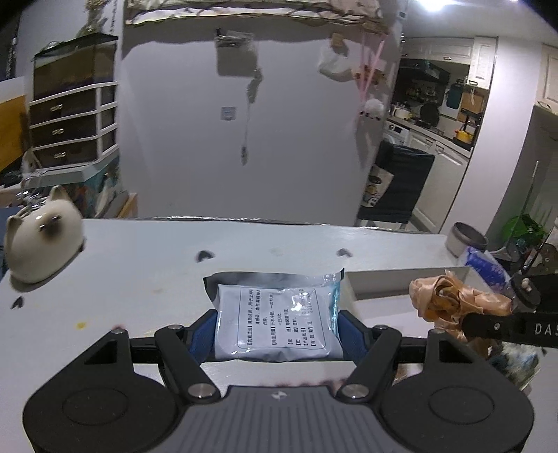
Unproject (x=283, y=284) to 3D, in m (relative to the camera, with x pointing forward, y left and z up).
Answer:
(0.165, -0.003, -0.019)

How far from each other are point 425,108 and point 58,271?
3.334m

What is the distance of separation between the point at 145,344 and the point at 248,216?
1.145 meters

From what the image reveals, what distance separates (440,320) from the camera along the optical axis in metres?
0.168

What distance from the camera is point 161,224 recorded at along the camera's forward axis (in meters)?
0.483

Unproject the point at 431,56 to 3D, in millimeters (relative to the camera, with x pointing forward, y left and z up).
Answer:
(1688, -1544, 2002)

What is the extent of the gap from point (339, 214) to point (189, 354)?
1.266 m

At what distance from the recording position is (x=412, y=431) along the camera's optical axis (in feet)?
0.136

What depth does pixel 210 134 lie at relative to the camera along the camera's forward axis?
3.127 ft

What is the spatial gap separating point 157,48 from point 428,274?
1.130 m

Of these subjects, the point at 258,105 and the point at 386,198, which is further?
the point at 386,198

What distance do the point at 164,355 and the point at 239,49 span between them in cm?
104.9

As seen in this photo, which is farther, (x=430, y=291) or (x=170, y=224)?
(x=170, y=224)

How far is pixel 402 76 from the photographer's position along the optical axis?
247.5 centimetres

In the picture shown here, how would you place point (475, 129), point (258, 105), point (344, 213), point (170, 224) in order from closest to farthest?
point (170, 224)
point (258, 105)
point (344, 213)
point (475, 129)

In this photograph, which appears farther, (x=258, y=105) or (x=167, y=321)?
(x=258, y=105)

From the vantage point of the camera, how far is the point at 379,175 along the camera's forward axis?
121.7cm

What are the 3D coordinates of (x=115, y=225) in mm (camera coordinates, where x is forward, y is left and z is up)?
(458, 333, 59)

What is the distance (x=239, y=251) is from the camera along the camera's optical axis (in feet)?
1.488

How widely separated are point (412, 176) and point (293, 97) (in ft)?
2.560

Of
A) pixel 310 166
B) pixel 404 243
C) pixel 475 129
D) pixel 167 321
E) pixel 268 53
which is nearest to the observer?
pixel 167 321

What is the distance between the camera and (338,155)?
1078 millimetres

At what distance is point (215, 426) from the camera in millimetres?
47
